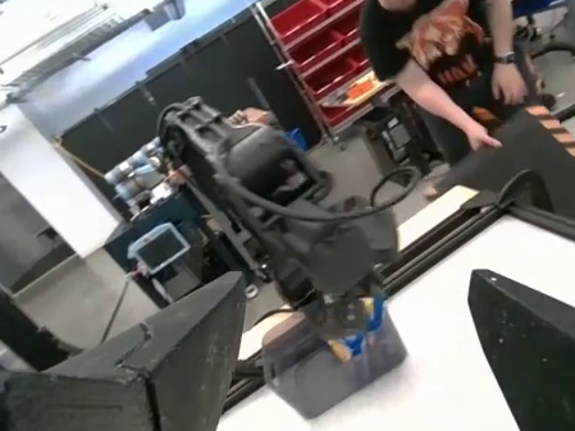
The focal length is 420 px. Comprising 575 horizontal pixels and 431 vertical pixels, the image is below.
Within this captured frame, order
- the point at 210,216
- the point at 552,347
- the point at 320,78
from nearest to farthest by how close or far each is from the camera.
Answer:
1. the point at 552,347
2. the point at 210,216
3. the point at 320,78

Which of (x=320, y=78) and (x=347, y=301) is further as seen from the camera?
(x=320, y=78)

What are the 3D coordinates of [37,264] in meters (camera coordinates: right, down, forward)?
(-2.621, 0.514, 4.515)

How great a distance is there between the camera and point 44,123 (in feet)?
14.62

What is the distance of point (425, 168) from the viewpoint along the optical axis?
9.440ft

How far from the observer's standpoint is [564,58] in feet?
9.82

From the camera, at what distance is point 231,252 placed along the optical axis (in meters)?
2.88

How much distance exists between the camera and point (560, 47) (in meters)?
2.64

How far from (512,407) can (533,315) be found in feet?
0.08

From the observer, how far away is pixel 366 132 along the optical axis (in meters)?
3.04

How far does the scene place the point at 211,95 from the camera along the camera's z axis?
3.98m

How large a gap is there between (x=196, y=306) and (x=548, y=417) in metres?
0.07

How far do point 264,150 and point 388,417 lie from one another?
36.2cm

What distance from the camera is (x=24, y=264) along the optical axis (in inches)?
176.27

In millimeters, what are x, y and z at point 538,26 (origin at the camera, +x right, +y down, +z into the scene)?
(2116, -1598, 3317)

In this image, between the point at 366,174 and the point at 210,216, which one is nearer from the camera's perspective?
the point at 210,216

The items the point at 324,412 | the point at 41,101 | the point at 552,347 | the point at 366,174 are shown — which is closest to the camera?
the point at 552,347

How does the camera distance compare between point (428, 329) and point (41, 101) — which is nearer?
point (428, 329)

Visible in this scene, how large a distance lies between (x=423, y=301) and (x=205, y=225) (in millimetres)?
2335

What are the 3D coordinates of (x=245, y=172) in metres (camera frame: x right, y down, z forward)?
(-0.037, -0.039, 0.373)

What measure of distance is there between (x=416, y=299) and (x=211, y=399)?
606mm

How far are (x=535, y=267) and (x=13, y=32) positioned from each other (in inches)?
176.23

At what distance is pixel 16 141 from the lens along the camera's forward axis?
4387mm
